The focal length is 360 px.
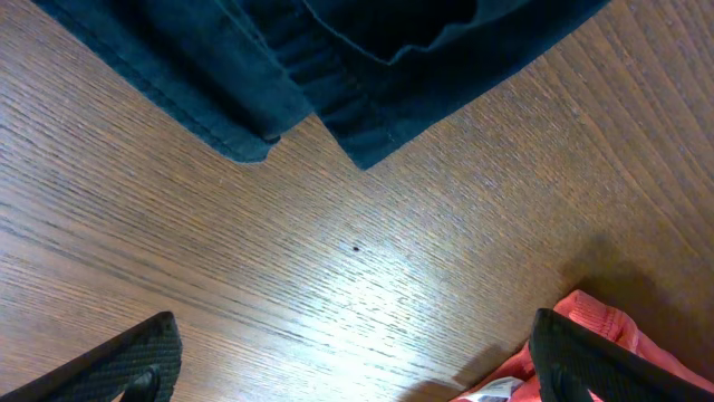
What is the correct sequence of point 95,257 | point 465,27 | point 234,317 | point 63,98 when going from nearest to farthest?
point 465,27
point 63,98
point 95,257
point 234,317

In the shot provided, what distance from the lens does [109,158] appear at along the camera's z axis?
127 mm

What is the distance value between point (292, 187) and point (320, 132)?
0.082 ft

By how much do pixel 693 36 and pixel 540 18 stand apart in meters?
0.105

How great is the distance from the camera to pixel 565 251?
0.182m

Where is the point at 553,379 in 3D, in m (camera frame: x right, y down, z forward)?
(0.046, 0.042, 0.085)

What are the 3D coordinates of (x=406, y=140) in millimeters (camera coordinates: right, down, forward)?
(12, -15, 89)

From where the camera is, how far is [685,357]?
25.3 cm

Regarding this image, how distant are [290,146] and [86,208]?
0.081 metres

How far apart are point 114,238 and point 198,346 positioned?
70 millimetres

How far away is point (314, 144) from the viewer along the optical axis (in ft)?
0.444

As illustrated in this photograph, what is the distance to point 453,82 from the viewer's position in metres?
0.084

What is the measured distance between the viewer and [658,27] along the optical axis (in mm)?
131

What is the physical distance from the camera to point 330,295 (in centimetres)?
17.5

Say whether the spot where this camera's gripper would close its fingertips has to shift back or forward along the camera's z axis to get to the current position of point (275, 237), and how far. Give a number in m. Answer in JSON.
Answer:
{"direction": "forward", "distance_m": 0.058}

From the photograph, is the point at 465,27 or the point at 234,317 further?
the point at 234,317

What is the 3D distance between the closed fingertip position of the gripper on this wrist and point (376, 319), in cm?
9.7

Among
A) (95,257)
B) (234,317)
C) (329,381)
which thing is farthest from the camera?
(329,381)

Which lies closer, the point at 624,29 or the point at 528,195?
the point at 624,29

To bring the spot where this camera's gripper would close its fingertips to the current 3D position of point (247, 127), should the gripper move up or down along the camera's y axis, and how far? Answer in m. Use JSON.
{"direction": "up", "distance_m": 0.053}

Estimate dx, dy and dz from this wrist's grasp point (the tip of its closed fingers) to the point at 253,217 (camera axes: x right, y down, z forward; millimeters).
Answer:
(-41, -27, 52)

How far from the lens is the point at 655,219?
0.591ft

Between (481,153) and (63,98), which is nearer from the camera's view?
(63,98)

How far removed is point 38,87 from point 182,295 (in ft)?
0.311

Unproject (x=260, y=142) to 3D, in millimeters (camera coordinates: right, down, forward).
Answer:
(-27, -16, 100)

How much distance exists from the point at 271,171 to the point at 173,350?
0.069 m

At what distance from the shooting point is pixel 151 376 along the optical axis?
0.082 metres
